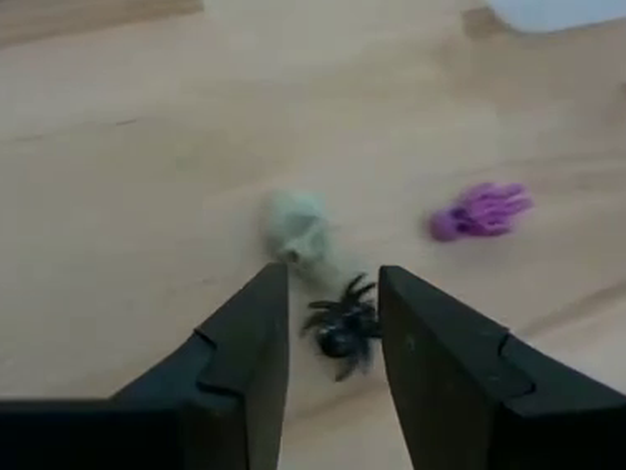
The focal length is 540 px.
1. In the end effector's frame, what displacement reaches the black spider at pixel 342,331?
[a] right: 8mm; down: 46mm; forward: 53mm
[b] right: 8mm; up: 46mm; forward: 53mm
[a] right: 8mm; down: 46mm; forward: 53mm
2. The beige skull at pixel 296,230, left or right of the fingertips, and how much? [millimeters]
Left: 7mm.
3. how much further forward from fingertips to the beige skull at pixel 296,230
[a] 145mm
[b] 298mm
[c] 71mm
[c] 71mm
